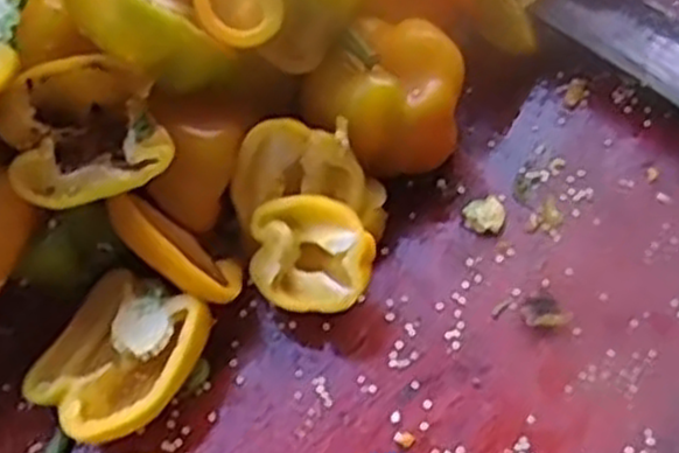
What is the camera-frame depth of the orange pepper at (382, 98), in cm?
53.9
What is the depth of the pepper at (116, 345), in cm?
48.3
